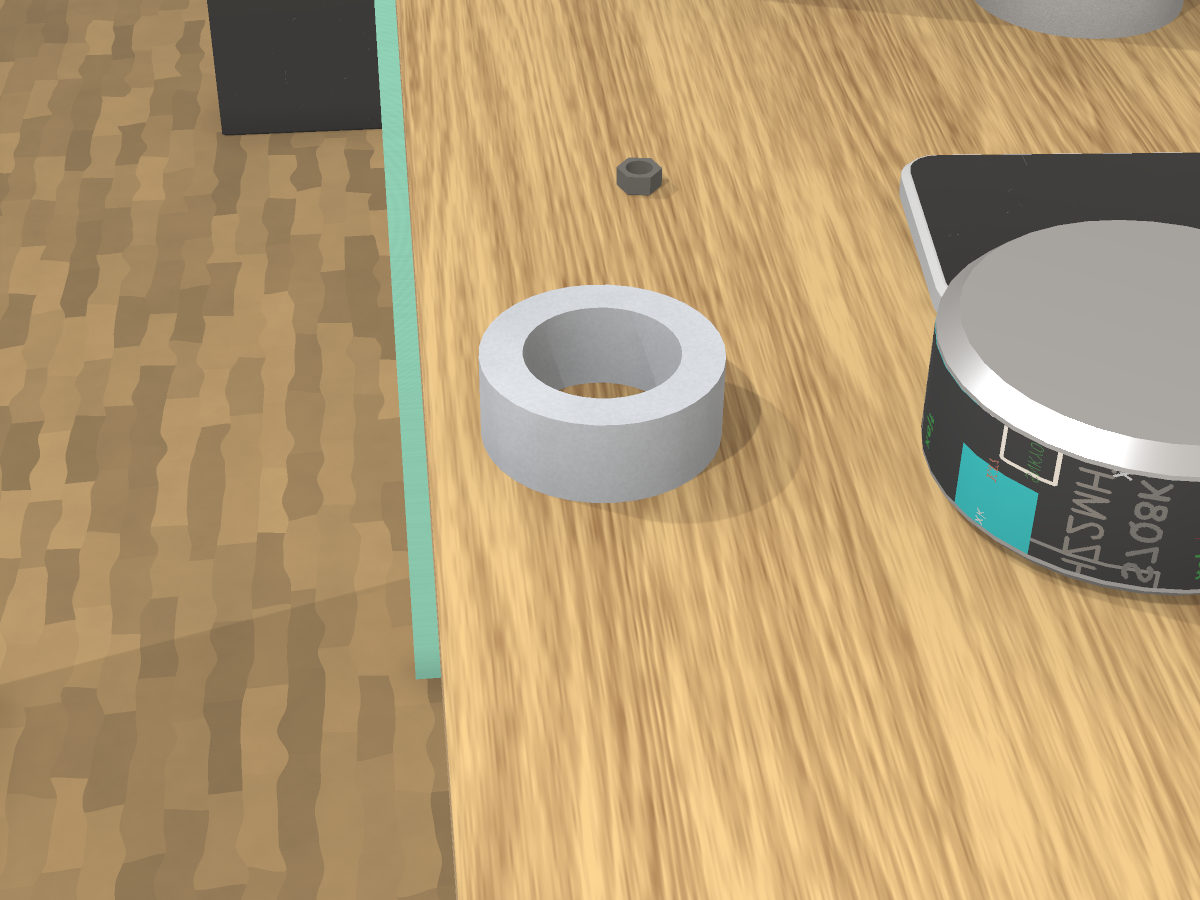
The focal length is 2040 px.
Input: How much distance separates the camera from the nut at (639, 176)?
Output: 491 mm
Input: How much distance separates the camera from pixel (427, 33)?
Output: 563 mm
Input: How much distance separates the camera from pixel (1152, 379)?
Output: 374 mm
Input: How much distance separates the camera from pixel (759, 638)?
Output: 369 mm
